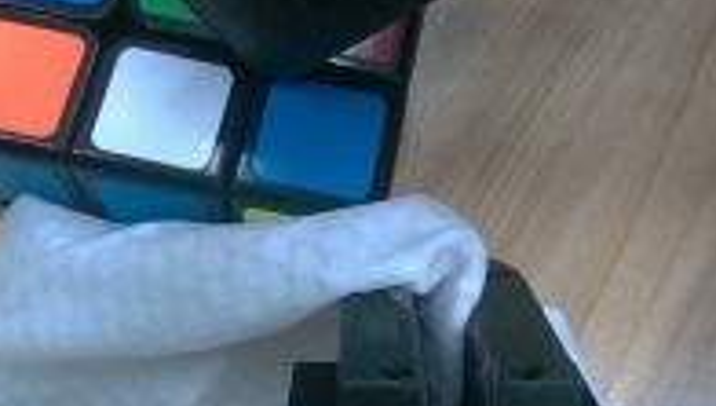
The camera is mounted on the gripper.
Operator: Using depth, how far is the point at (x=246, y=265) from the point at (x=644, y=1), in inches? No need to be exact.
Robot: 5 inches.
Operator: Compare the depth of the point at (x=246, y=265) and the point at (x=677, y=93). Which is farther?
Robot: The point at (x=677, y=93).
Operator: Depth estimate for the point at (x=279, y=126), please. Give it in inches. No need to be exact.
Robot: 4 inches.
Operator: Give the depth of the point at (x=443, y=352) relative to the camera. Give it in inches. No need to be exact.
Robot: 3 inches.
